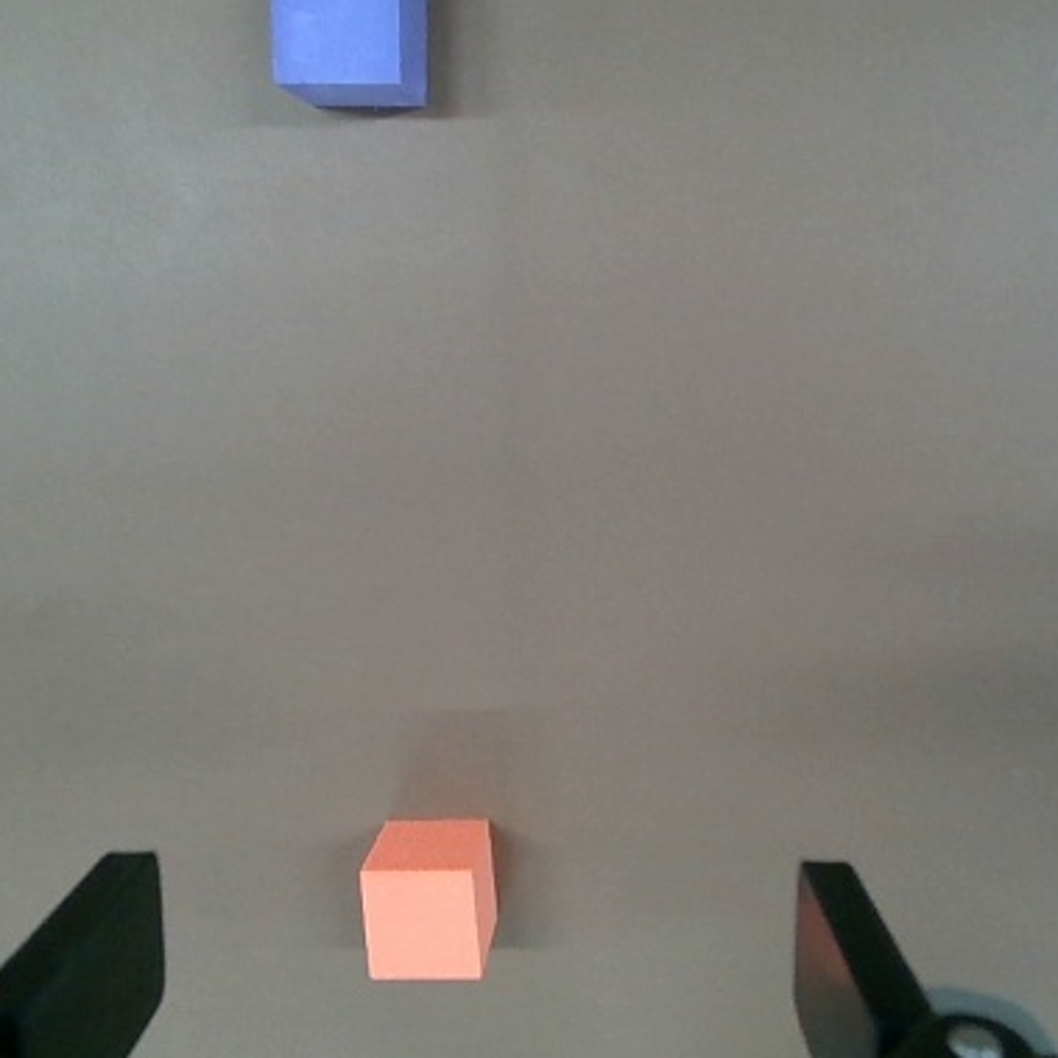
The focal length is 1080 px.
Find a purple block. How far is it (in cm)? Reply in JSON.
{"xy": [344, 29], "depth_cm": 48.9}
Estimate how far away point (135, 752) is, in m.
0.625
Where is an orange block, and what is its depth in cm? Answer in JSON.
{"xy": [428, 897], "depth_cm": 56.3}
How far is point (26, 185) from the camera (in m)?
0.574
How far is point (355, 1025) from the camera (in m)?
0.644
